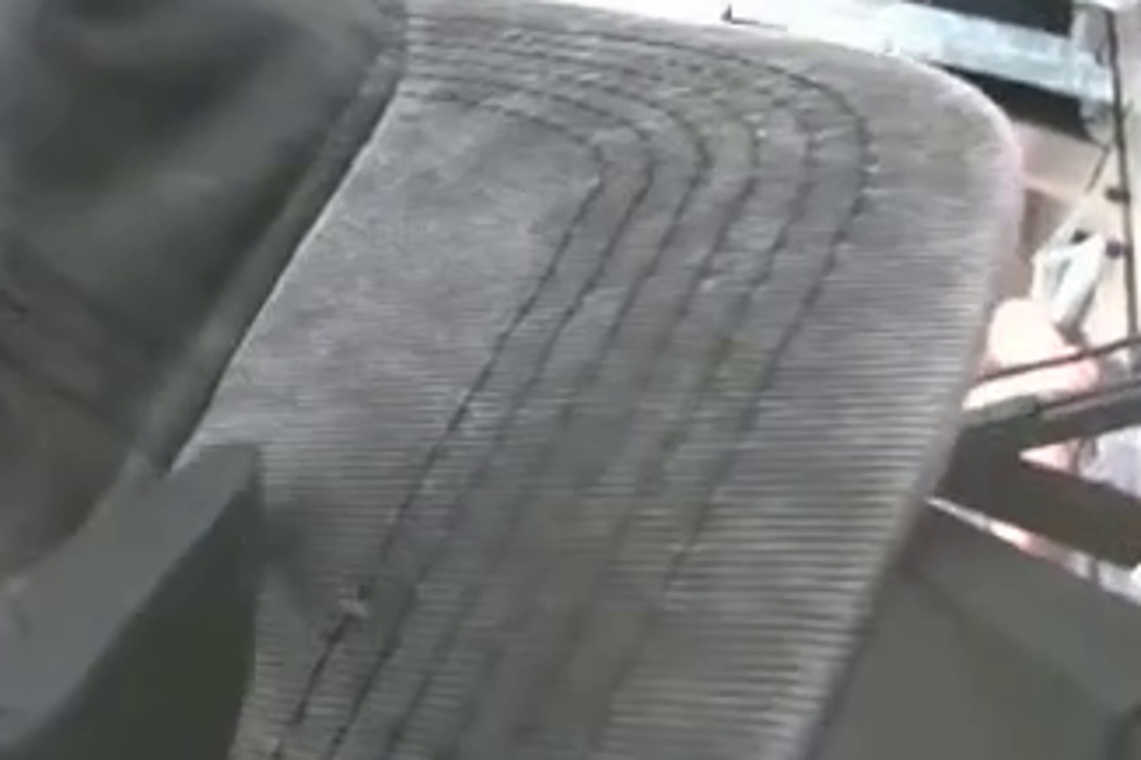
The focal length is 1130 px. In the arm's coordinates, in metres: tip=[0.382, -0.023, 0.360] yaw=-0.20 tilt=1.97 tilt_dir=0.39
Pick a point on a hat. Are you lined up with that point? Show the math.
Hat: pixel (8, 190)
Where the gripper would land, going straight down: (522, 488)
Gap right in the image: about 0.006 m (as if seen from straight overhead; perspective puts the point's pixel left of the landing spot)
Gap up in the image: about -0.002 m
Image right, in the arm's axes = (cos(yaw), sin(yaw)) = (cos(-0.20), sin(-0.20)) = (0.980, -0.199)
Image up, in the arm's axes = (-sin(yaw), cos(yaw)) = (0.199, 0.980)
Move = gap right * image right + gap up * image up = 0.006 * (0.980, -0.199) + (-0.002) * (0.199, 0.980) = (0.005, -0.003) m
Goal = tip + move = (0.382, -0.023) + (0.005, -0.003) = (0.387, -0.026) m
Distance to move = sqrt(0.005^2 + (-0.003)^2) = 0.006 m
Lined up (within 0.02 m)? 0.006 < 0.02, so yes
